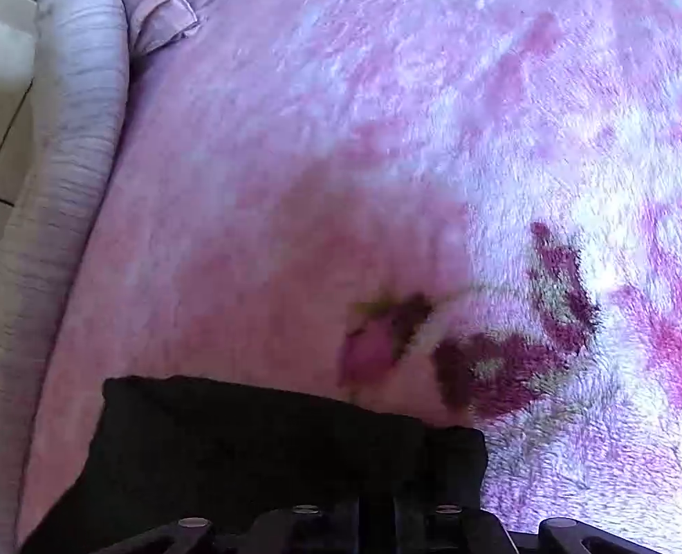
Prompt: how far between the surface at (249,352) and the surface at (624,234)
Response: Around 0.213 meters.

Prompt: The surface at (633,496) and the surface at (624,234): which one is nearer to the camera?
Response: The surface at (633,496).

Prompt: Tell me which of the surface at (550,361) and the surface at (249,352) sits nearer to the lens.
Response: The surface at (550,361).

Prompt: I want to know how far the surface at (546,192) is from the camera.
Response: Around 0.193 meters.

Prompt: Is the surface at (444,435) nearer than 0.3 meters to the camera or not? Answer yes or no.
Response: Yes.

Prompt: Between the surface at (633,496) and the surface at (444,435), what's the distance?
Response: Around 0.070 meters.

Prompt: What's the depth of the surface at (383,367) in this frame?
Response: Around 0.218 meters.

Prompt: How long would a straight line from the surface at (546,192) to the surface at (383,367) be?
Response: Around 0.102 meters.

